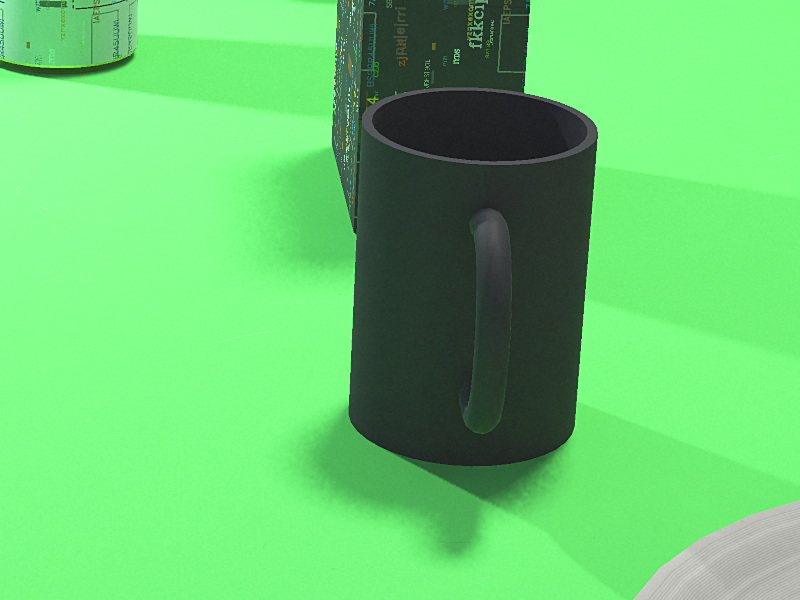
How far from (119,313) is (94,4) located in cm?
25.1

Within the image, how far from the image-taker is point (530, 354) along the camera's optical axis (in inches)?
31.60

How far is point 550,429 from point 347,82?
0.23 m

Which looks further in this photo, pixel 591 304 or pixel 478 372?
pixel 591 304

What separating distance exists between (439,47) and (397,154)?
178mm

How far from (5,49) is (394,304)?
378 millimetres

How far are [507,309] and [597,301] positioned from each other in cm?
18.1

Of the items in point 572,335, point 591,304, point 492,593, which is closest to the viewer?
point 492,593

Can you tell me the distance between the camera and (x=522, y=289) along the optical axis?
0.79m

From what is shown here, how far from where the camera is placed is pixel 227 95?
43.94 inches

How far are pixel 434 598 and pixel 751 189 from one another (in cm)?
35.2

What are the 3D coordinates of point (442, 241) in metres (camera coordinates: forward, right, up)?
(0.786, 0.012, 0.017)

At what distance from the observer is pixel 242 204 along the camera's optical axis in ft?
3.29

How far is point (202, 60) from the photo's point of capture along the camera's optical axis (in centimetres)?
115.7

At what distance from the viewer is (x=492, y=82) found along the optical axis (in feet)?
3.16

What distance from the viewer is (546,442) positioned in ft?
2.69

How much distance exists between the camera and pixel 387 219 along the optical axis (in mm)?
794

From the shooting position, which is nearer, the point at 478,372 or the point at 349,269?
the point at 478,372

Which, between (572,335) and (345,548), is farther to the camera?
(572,335)

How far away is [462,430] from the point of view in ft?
2.65

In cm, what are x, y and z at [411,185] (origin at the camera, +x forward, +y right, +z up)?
(78.4, 0.3, 3.2)

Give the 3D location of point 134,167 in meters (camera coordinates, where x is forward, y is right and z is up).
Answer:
(1.033, -0.099, 0.049)

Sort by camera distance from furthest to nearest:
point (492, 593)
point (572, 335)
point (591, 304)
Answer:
point (591, 304) > point (572, 335) > point (492, 593)
